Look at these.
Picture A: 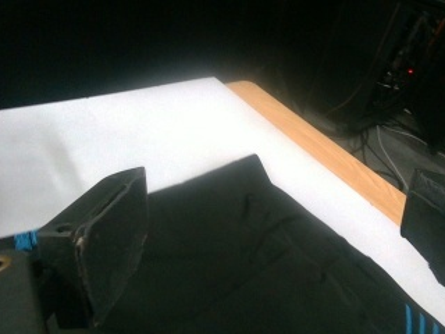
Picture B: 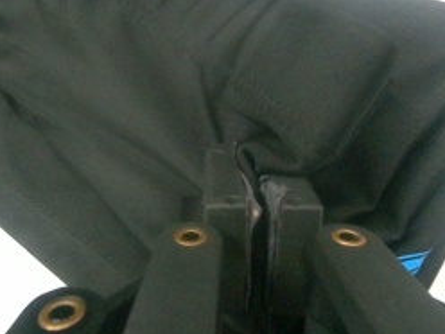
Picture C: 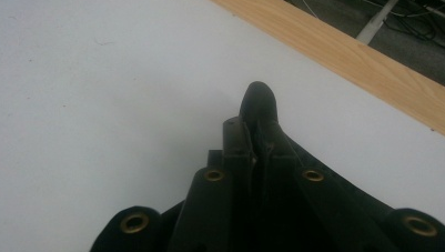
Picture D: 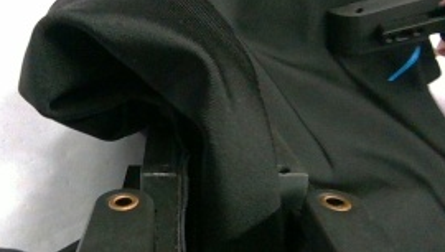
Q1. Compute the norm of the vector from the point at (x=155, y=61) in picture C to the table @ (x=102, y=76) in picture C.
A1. approx. 4 centimeters

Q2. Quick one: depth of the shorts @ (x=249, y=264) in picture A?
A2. approx. 30 centimeters

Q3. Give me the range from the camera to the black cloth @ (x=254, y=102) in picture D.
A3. approx. 8 centimeters

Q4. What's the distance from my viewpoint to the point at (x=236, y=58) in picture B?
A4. approx. 11 centimeters

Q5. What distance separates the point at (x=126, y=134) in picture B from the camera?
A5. approx. 13 centimeters

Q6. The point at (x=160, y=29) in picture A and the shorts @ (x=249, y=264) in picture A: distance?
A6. approx. 60 centimeters

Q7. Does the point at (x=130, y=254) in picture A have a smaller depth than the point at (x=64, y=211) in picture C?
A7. yep

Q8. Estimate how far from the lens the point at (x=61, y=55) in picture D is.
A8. approx. 8 centimeters

